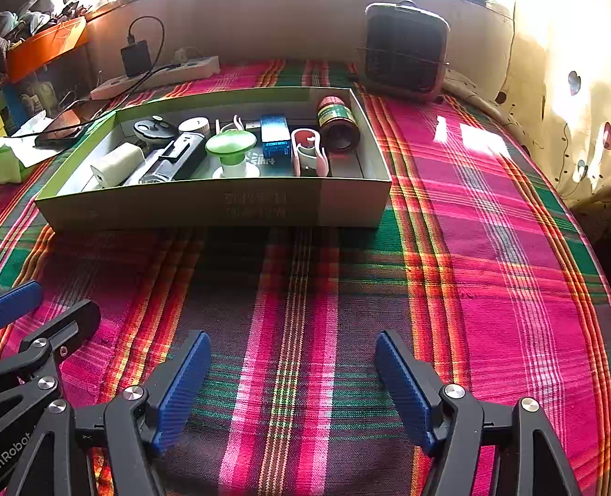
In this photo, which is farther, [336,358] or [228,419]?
[336,358]

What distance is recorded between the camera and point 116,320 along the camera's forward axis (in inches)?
4.84

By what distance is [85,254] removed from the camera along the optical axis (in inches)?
5.92

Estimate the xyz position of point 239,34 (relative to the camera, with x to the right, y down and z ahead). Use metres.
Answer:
(-0.121, -0.424, 0.434)

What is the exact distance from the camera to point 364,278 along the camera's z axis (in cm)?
14.5

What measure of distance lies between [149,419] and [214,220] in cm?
12.0

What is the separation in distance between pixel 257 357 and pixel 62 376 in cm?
11.0

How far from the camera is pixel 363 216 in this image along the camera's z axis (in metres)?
0.161

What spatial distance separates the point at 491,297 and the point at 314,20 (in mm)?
536

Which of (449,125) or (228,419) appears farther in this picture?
(449,125)

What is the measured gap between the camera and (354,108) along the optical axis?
8.76 inches

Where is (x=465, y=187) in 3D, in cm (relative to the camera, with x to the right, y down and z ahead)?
(13.4, -5.2, 20.7)

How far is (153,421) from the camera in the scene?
0.058 metres

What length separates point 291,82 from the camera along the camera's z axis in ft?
1.177

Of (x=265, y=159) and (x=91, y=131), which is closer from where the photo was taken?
(x=265, y=159)

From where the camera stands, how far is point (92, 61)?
1.445 ft

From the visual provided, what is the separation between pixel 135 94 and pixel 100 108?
0.070 m

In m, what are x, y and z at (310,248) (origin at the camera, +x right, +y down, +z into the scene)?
(0.003, 0.000, 0.158)

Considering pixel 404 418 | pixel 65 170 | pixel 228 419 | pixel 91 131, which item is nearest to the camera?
pixel 404 418

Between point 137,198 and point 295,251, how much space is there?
9.8 cm

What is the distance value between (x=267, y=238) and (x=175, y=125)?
0.183 metres

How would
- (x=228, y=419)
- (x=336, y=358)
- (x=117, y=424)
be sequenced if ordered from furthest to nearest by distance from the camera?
(x=336, y=358), (x=228, y=419), (x=117, y=424)

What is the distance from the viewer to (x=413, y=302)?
13.7 centimetres
